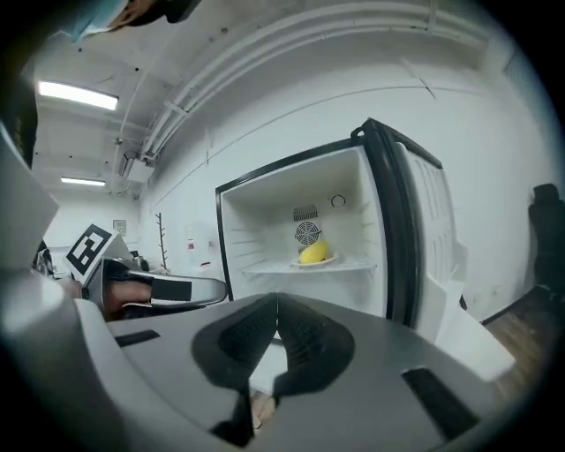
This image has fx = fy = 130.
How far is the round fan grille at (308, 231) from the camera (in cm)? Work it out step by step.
Real span ≈ 7.9 cm
Endpoints: (299, 241), (315, 225)
Span in pixels = √((315 − 299)² + (241 − 225)²) = 23 px
Depth = focal length × real span ÷ span in pixels = 130 × 7.9 ÷ 23 = 44.7 cm
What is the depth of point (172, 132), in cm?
171.2
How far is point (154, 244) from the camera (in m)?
1.968
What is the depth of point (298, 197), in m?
0.459
